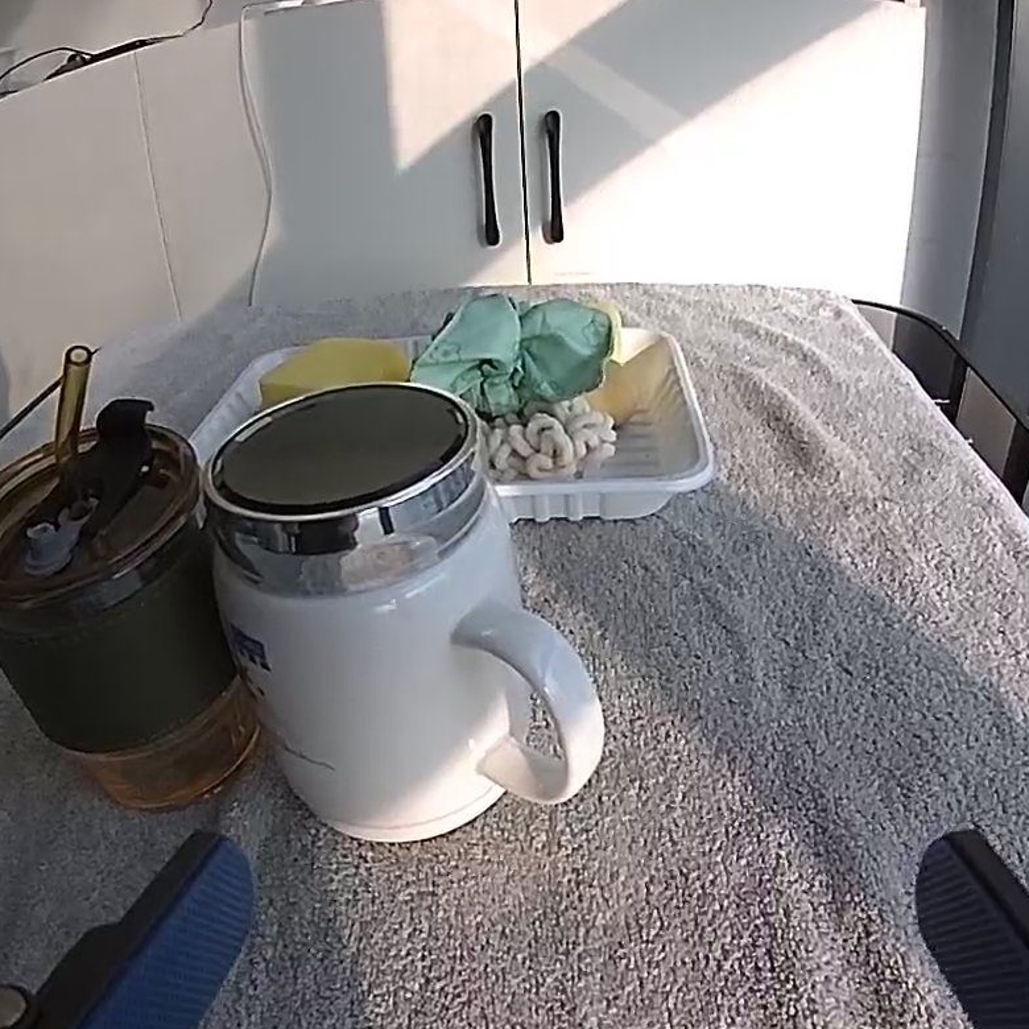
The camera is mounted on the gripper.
For a 0.089 metres opening, is the green cloth narrow enough? Write 1 for yes and 0 for no.
1
Would you say the sponge at (333, 360) or the mug at (384, 640) is farther from the camera?
Probably the sponge.
Is it the white tray or the green cloth that's farther from the camera?
It would be the white tray.
how wide would u say the mug at (384, 640) is
Measure in m. Round it.
0.08 metres wide.
